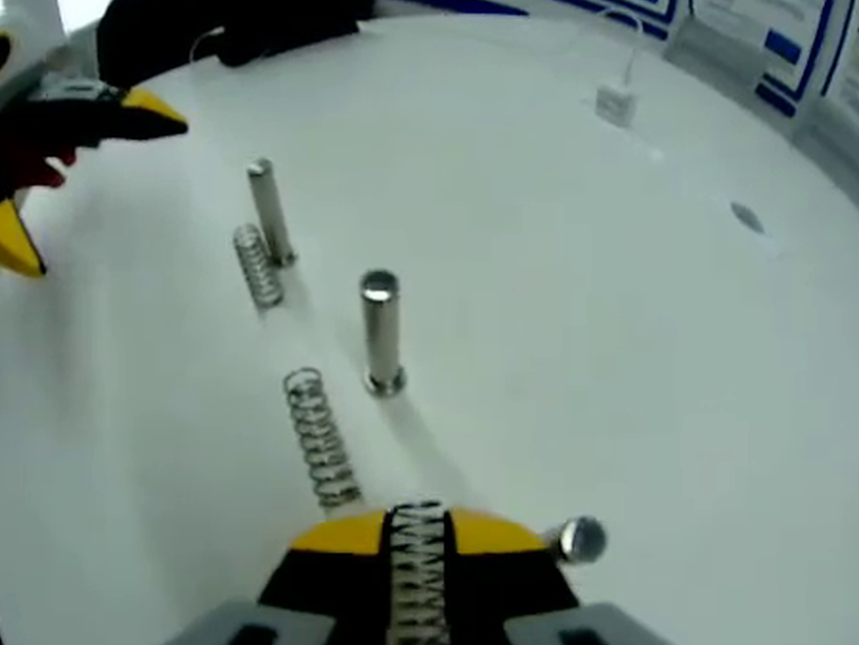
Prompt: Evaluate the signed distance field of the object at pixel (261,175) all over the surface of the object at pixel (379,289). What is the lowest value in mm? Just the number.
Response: 77

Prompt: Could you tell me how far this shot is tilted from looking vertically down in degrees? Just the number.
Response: 37

